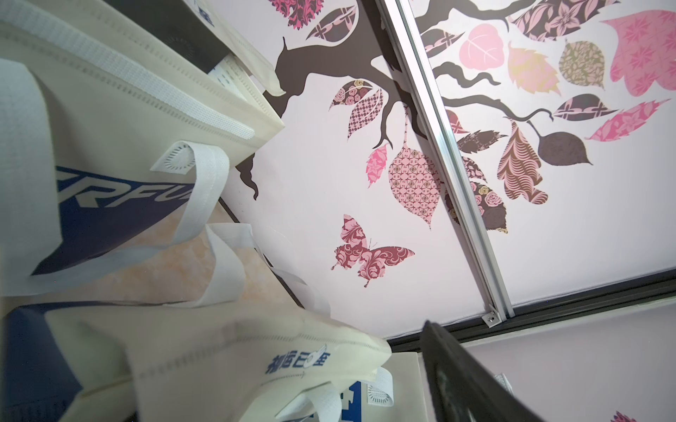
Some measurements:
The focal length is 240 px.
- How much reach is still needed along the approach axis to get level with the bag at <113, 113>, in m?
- 0.059 m forward.
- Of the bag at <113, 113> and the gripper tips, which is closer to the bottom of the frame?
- The gripper tips are closer to the bottom edge than the bag at <113, 113>.
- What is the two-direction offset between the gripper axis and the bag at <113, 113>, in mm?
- Shift 108 mm to the left and 72 mm up.
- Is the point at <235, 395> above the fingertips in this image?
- No.
